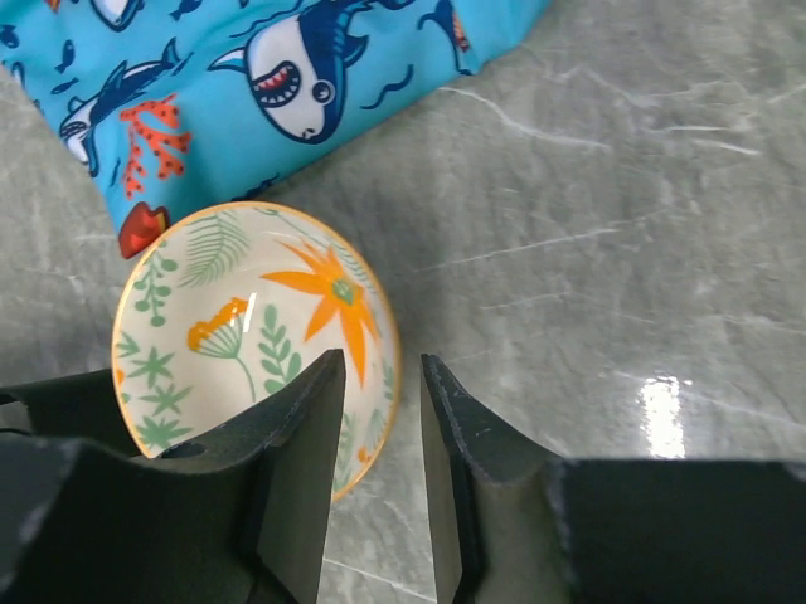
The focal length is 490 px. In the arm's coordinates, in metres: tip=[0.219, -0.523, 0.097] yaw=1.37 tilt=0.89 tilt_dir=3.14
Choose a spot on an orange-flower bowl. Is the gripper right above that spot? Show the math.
Orange-flower bowl: pixel (249, 288)
Going straight down, the gripper lands at: (402, 354)
Offset right in the picture ≈ -0.082 m
Offset up in the picture ≈ 0.024 m
Picture right, in the arm's axes = (cos(yaw), sin(yaw)) = (cos(1.37), sin(1.37)) = (0.199, 0.980)
Picture up, in the arm's axes = (-sin(yaw), cos(yaw)) = (-0.980, 0.199)
Move = offset right · picture right + offset up · picture up = -0.082 · (0.199, 0.980) + 0.024 · (-0.980, 0.199) = (-0.040, -0.076) m
Goal = tip + move = (0.219, -0.523) + (-0.040, -0.076) = (0.179, -0.599) m
Length of the move = √((-0.040)² + (-0.076)²) = 0.086 m
Lined up (within 0.02 m)? 0.086 ≥ 0.02, so no
